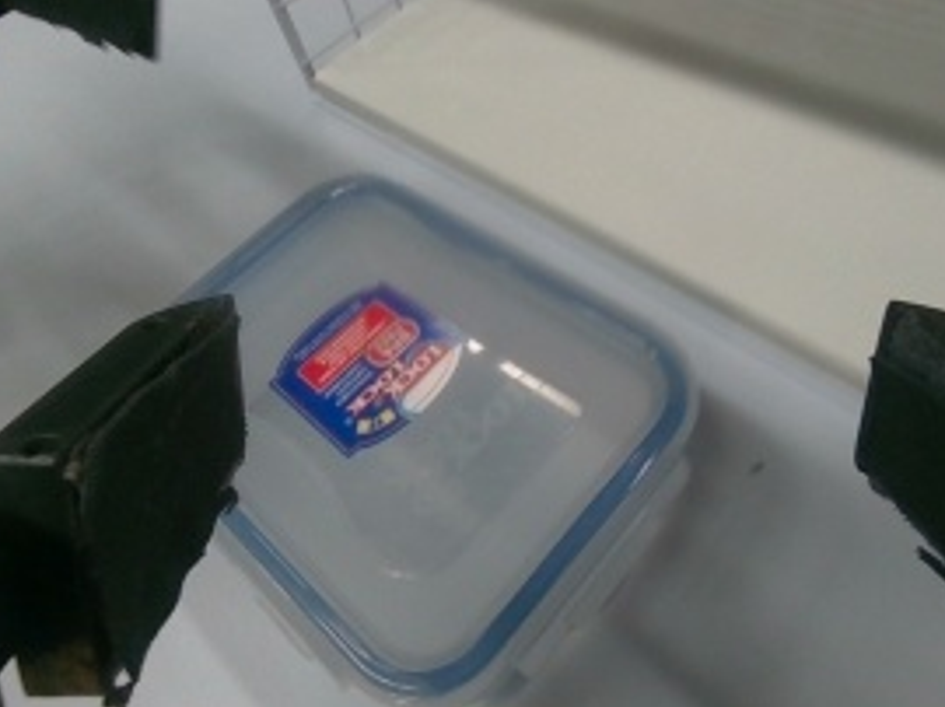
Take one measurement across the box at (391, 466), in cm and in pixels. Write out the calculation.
True span ≈ 9.6 cm
Opposite edges: (297, 637), (509, 254)
Span in pixels = √((509 − 297)² + (637 − 254)²) = 438 px
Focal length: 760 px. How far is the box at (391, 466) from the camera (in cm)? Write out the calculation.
Distance = focal length × true span / span in pixels = 760 × 9.6 / 438 = 16.7 cm
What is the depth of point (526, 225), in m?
0.259
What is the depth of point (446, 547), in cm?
14.3
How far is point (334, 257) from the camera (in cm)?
19.7
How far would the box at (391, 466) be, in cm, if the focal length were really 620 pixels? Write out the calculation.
Distance = focal length × true span / span in pixels = 620 × 9.6 / 438 = 13.6 cm
